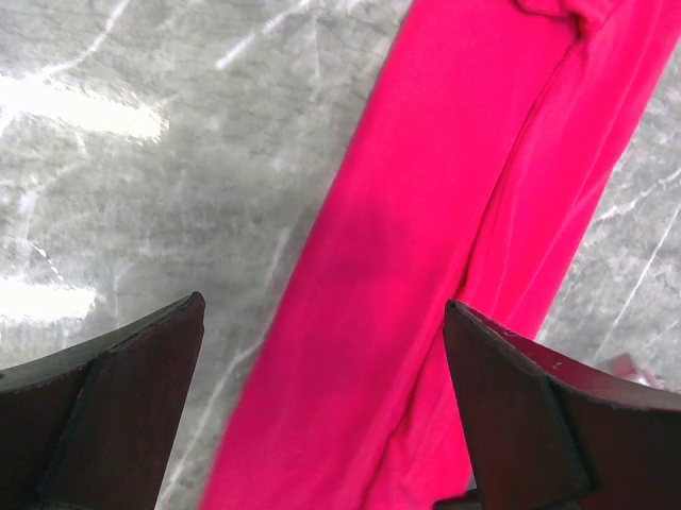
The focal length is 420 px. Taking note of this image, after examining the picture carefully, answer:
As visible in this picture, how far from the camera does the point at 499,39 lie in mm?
250

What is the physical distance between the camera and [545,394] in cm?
7.6

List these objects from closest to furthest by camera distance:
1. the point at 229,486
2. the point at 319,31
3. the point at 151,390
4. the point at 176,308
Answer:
the point at 151,390 < the point at 176,308 < the point at 319,31 < the point at 229,486

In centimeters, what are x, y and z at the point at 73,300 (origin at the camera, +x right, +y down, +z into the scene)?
(-12.2, 2.0, 19.0)

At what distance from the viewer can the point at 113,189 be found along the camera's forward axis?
18.8cm

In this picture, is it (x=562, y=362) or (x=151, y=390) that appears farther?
(x=151, y=390)

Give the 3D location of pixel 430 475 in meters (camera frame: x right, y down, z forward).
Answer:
(0.064, 0.152, 0.288)

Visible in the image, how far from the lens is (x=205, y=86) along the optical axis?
195 millimetres

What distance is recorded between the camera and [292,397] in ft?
0.79

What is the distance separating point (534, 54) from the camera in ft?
0.86

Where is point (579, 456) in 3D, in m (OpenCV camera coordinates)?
(0.038, 0.031, 0.065)

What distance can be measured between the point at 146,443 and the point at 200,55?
166mm

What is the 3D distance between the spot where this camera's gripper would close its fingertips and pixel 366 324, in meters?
0.11

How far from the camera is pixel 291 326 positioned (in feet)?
0.76

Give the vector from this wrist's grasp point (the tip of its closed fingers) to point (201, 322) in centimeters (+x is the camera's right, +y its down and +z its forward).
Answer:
(-4.3, 0.6, 0.0)

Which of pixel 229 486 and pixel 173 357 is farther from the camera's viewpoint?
pixel 229 486

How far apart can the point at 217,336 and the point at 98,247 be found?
7.2cm

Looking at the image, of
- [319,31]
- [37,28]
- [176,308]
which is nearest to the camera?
[176,308]

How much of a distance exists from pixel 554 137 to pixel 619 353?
0.22 m

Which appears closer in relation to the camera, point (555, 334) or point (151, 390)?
point (151, 390)

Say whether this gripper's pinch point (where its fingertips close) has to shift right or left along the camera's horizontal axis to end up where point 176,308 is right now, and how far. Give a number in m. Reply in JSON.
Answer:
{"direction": "left", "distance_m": 0.045}

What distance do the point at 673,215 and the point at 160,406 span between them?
1.412ft

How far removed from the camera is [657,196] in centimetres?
34.8

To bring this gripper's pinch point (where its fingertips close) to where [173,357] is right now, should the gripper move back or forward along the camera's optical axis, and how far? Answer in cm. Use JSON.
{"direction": "back", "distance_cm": 2.6}

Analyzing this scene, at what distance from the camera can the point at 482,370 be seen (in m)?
0.11

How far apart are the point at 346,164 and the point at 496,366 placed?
0.510ft
